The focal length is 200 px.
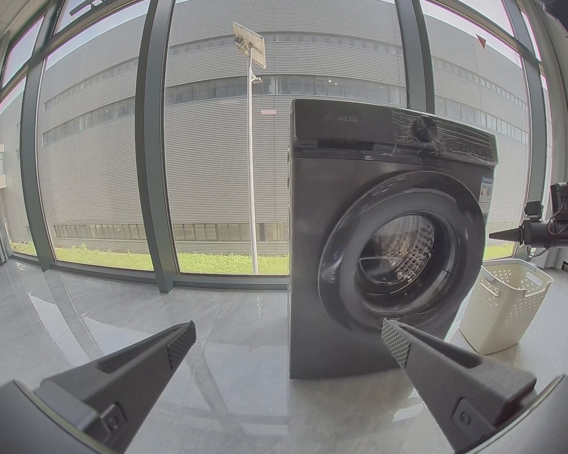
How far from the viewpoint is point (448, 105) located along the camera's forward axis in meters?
0.80

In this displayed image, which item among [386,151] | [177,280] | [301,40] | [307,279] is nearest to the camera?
[386,151]

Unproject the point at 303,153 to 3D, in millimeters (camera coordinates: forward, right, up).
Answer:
(376, 39, 145)

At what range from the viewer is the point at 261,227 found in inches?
43.71

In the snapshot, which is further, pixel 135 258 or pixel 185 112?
pixel 135 258

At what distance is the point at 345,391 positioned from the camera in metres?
0.53

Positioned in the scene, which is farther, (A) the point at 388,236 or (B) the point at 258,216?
(B) the point at 258,216

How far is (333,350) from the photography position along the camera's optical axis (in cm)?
53.1

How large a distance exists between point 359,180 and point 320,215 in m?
0.11

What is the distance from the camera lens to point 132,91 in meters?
0.84

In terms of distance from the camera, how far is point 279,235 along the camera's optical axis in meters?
1.12

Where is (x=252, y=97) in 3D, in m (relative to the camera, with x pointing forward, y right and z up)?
(0.904, -0.161, 0.668)

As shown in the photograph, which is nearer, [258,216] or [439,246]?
[439,246]

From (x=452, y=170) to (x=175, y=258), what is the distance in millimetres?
1378

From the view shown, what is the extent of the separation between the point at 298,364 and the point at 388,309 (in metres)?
0.32

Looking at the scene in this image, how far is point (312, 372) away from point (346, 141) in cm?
68.2

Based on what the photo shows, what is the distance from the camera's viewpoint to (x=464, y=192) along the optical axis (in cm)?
39.6

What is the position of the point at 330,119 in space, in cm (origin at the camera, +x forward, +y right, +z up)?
(35.3, 9.2, 20.9)

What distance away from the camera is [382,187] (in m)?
0.40

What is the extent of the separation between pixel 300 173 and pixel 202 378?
29.56 inches

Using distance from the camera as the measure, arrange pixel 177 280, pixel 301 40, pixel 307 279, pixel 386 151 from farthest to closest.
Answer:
pixel 177 280, pixel 301 40, pixel 307 279, pixel 386 151

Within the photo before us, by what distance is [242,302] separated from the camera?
103.3 cm

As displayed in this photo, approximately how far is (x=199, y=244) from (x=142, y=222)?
1.310ft
